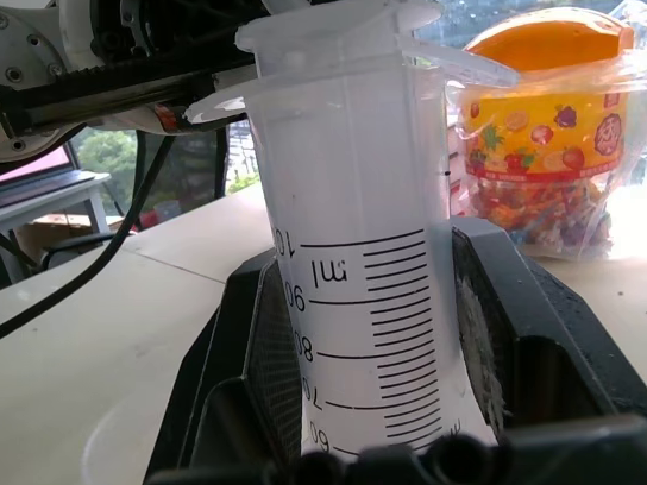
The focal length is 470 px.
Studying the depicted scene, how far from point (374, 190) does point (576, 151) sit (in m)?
0.40

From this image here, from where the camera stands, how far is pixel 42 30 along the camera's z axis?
0.541 feet

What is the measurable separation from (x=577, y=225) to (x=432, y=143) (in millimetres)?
425

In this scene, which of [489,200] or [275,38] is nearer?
[275,38]

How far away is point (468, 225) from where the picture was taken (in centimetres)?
9.0

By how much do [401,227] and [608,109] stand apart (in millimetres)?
403

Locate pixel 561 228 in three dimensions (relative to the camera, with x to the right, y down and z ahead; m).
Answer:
(0.226, -0.013, 0.445)

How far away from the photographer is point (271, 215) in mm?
86

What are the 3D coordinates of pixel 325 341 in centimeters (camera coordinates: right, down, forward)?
(0.0, 1.8, 8.4)

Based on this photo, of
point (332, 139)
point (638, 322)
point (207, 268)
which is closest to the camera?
point (332, 139)

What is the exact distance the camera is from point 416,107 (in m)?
0.08

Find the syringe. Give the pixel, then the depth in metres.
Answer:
[356,309], 0.081 metres

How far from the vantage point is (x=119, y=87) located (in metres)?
0.10

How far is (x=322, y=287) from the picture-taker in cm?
8.1

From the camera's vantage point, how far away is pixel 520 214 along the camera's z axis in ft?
1.49

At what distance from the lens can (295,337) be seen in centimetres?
9.0
